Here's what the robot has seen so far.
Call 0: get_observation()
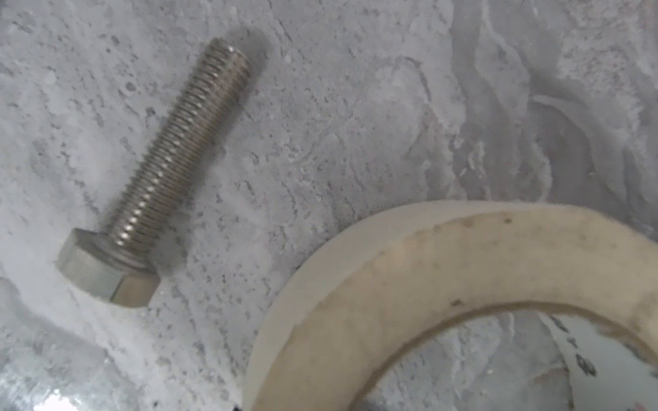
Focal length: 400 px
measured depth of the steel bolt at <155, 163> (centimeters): 9.4
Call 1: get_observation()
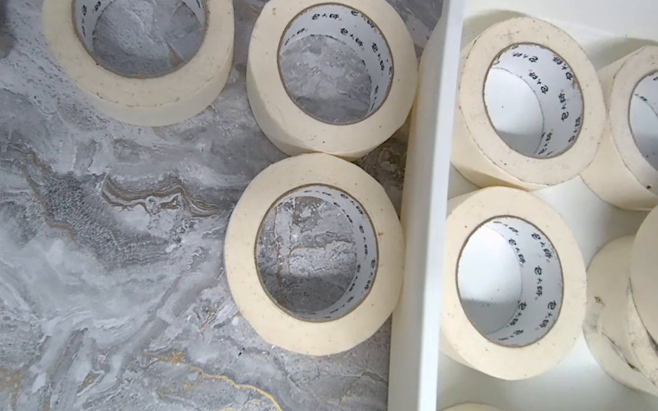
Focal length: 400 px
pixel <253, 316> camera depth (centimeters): 23.4
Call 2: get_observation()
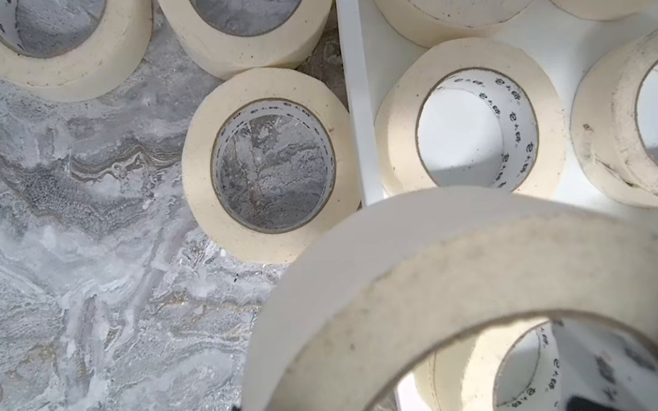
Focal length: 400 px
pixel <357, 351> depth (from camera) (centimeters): 6.9
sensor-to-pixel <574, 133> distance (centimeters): 31.1
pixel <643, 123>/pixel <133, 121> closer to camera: pixel <133, 121>
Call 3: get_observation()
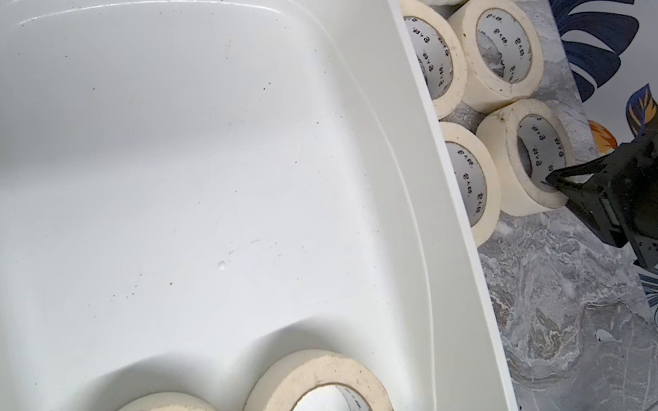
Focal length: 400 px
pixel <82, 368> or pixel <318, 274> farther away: pixel <318, 274>
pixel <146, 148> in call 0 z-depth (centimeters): 10.5
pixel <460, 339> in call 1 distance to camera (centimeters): 26.4
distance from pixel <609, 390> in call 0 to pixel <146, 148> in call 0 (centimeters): 13.2
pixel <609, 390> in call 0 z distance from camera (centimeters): 10.8
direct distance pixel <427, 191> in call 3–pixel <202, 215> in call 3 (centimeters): 17.6
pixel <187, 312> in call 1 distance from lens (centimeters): 25.7
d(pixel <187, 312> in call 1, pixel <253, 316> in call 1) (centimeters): 5.4
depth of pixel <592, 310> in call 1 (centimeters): 32.1
